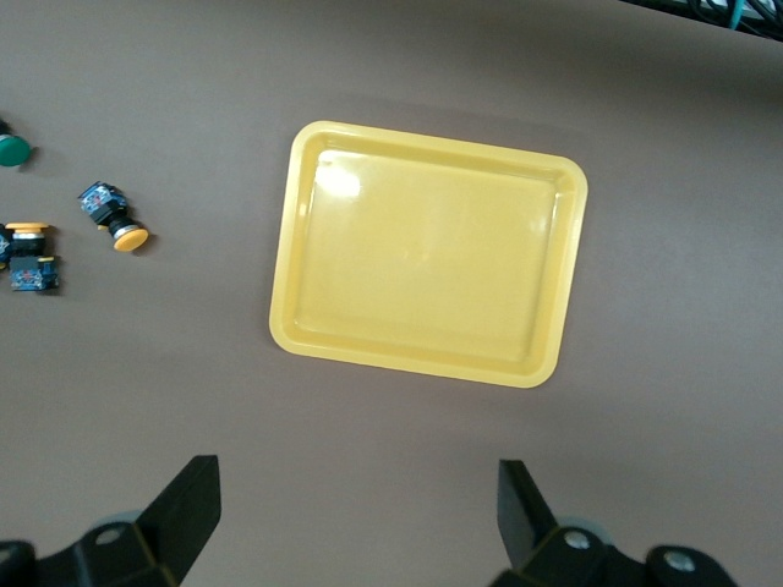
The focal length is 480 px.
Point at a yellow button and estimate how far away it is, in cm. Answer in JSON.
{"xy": [113, 217], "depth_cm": 53.7}
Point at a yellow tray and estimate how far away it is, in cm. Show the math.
Pixel: (430, 252)
Edges: (280, 232), (573, 277)
Span in pixels = sqrt((573 - 280)^2 + (277 - 232)^2) = 296 px
Real span: about 34.0 cm
Distance = focal length * real span / span in pixels = 480 * 34.0 / 296 = 55.1 cm
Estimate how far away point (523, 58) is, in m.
0.544
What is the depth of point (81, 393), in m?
0.581
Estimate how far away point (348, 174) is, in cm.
55.6
